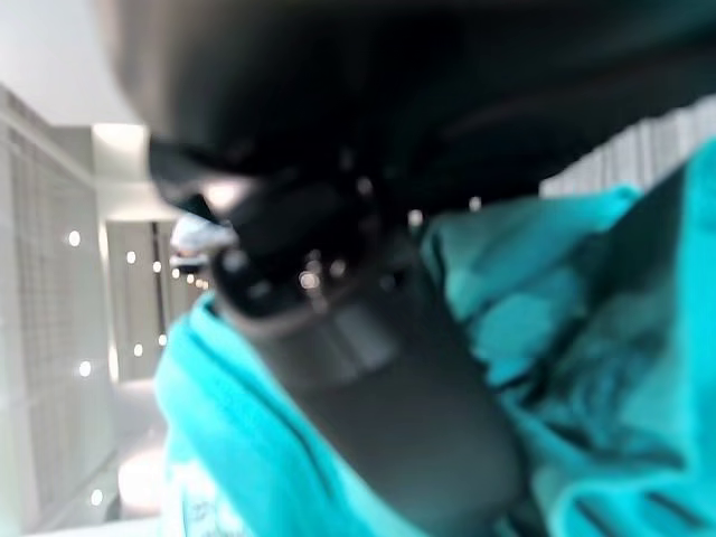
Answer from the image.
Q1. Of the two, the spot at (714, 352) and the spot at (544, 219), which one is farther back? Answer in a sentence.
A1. Of the spot at (714, 352) and the spot at (544, 219), the more distant from the viewpoint is the spot at (544, 219).

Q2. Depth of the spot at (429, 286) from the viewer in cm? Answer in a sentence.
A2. The distance between the lens and the spot at (429, 286) is 6.5 centimetres.

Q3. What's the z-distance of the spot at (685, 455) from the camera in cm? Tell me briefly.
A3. The spot at (685, 455) is at a depth of 6.0 centimetres.

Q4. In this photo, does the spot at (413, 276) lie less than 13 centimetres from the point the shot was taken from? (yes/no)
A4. Yes.

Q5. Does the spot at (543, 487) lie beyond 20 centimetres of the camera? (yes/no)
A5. No.

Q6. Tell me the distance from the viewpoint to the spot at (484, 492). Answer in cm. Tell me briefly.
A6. The spot at (484, 492) sits 7.0 centimetres from the camera.

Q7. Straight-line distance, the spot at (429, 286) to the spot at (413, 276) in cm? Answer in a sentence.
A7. The vector from the spot at (429, 286) to the spot at (413, 276) has a length of 0.5 centimetres.

